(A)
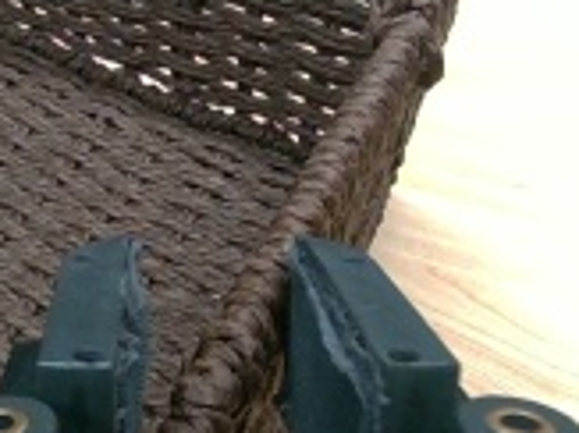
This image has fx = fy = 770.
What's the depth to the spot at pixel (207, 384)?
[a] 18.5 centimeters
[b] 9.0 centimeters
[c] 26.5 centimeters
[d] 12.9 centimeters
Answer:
b
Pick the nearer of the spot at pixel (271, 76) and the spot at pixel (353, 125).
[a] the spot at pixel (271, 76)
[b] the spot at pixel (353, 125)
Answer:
b
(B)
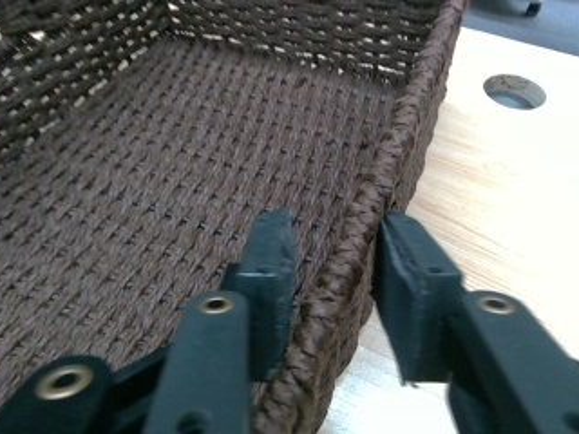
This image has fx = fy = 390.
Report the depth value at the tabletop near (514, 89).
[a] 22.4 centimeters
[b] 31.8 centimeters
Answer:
b
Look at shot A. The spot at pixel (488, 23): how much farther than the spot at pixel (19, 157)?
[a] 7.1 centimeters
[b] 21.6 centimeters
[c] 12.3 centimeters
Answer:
c
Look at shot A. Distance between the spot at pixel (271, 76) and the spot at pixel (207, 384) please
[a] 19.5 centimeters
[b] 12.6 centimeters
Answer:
a
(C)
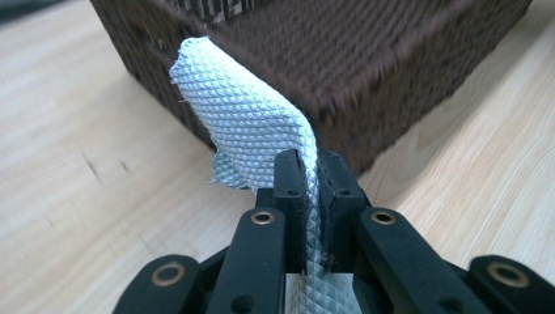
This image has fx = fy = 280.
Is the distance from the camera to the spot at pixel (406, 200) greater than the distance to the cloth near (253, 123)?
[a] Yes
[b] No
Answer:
a
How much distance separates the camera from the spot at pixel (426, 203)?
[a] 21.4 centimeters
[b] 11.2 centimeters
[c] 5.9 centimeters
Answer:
a
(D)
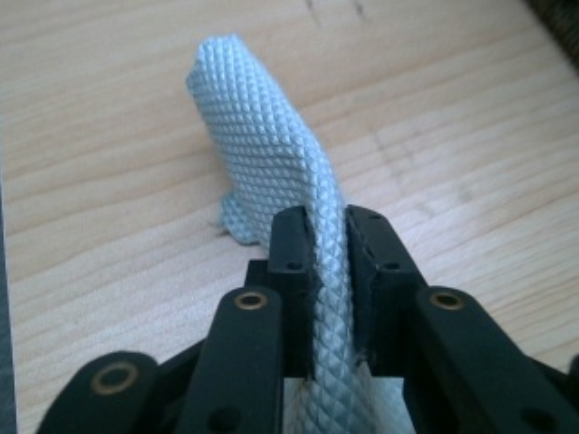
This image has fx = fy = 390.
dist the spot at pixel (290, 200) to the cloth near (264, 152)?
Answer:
1.5 centimeters.
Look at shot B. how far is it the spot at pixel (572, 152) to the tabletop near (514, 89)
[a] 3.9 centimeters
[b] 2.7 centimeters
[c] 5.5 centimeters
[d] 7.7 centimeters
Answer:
d
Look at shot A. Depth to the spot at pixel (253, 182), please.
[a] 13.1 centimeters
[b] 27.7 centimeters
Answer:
b
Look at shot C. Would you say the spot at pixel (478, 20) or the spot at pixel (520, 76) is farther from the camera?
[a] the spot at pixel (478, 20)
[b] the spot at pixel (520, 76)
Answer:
b
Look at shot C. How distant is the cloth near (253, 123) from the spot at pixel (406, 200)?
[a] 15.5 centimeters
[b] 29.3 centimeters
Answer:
a
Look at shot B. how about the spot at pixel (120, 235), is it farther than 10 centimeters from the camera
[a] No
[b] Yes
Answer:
b
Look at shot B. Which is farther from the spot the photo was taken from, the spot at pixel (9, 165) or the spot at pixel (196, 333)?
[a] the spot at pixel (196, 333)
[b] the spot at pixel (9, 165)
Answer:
b
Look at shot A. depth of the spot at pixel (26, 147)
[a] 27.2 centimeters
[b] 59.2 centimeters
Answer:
a
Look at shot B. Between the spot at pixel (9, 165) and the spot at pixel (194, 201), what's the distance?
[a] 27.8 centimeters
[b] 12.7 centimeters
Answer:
b
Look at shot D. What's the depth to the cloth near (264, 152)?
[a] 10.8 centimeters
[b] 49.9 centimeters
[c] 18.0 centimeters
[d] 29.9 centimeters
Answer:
a
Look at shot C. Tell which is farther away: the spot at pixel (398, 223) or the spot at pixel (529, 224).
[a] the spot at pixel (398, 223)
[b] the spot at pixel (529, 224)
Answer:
b
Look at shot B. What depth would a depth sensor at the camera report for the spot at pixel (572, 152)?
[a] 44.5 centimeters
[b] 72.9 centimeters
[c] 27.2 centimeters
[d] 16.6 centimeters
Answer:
c
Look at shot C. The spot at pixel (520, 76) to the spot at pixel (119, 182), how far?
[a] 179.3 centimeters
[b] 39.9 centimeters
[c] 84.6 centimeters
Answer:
b
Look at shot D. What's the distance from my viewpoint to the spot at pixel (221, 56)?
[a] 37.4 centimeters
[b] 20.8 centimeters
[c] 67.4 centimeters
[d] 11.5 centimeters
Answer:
d
